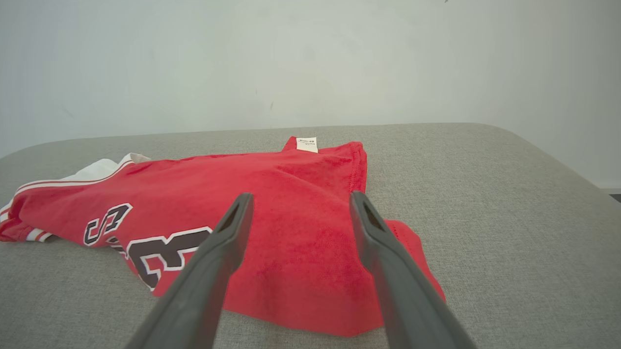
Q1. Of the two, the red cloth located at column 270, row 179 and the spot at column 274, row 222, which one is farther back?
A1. Given the red cloth located at column 270, row 179 and the spot at column 274, row 222, the farther one from the lens is the red cloth located at column 270, row 179.

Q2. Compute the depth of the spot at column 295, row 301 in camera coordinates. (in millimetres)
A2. The spot at column 295, row 301 lies at roughly 150 mm from the camera.

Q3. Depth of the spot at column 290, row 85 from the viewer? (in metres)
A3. The z-distance from the camera to the spot at column 290, row 85 is 0.594 m.

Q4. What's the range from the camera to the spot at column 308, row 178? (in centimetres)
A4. Relative to the camera, the spot at column 308, row 178 sits at a depth of 23.0 cm.

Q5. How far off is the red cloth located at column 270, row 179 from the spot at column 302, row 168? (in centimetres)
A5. The distance from the spot at column 302, row 168 to the red cloth located at column 270, row 179 is 4.1 cm.

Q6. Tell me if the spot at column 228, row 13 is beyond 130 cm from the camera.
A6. no

